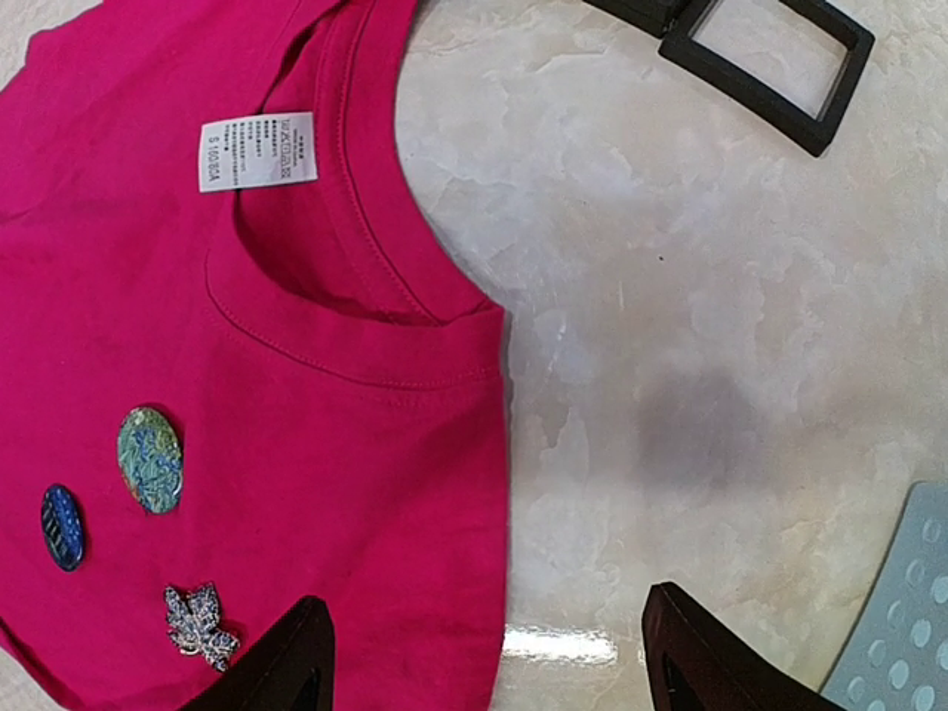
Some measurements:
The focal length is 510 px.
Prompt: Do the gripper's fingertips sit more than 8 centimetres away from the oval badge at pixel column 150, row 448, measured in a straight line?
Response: Yes

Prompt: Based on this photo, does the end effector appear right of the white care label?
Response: Yes

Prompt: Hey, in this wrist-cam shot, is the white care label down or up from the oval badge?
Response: Up

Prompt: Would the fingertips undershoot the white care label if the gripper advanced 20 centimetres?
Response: No

